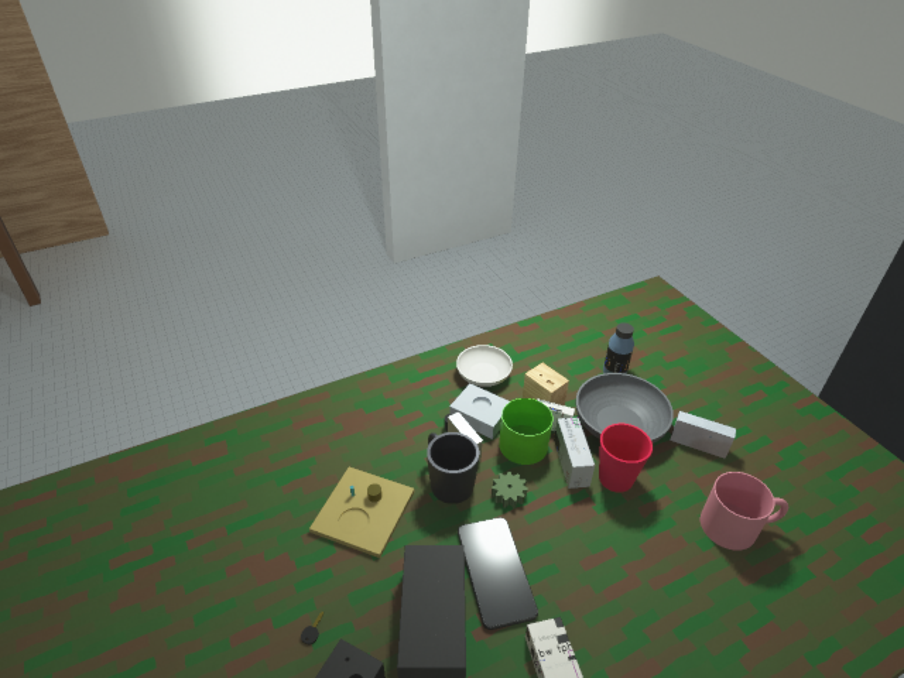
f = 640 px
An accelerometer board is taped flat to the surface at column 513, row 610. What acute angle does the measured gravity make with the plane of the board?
90 deg
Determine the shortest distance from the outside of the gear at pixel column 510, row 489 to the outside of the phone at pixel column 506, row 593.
2 cm
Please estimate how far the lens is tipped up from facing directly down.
50 deg
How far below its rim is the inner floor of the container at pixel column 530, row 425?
7 cm
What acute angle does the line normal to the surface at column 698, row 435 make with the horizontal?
1 deg
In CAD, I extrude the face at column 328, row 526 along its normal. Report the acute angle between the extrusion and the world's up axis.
1 deg
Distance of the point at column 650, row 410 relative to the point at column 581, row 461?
21 cm
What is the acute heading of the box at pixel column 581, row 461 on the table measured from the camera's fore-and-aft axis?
7 deg
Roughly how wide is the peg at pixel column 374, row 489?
2 cm
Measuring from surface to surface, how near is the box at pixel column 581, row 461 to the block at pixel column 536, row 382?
5 cm
